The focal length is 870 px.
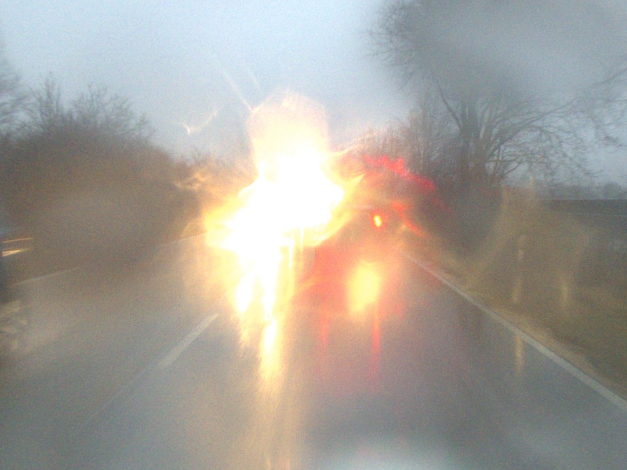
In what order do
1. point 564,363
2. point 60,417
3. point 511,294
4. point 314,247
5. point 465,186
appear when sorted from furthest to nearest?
point 465,186, point 314,247, point 511,294, point 564,363, point 60,417

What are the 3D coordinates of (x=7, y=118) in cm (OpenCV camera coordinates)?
(-1055, -386, 3051)

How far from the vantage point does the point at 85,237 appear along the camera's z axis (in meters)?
31.9

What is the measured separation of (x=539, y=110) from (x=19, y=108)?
18150mm

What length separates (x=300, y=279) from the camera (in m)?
18.4

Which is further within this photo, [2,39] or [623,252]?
[2,39]

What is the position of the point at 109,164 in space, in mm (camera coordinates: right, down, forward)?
(-9527, -3158, 41185)

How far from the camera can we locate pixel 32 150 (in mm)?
31430

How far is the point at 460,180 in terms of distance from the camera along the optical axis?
36.4m

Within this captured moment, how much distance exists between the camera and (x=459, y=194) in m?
36.7

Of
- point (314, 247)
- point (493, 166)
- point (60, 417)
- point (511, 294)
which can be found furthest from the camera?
point (493, 166)

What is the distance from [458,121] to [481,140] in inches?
247

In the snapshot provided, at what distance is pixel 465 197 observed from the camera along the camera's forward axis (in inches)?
1441

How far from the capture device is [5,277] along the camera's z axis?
7.62 metres

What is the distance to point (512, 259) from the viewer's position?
1364cm

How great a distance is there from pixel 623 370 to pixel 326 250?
35.3 ft

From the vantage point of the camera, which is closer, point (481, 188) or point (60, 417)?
point (60, 417)

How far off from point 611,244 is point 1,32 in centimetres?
2148

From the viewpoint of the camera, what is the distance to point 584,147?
26710 millimetres

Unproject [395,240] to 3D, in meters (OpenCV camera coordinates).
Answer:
(1.74, 0.11, 18.41)

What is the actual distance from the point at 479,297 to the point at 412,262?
12.3ft

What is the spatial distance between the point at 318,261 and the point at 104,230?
61.0 ft

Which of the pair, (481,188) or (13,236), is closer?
(13,236)
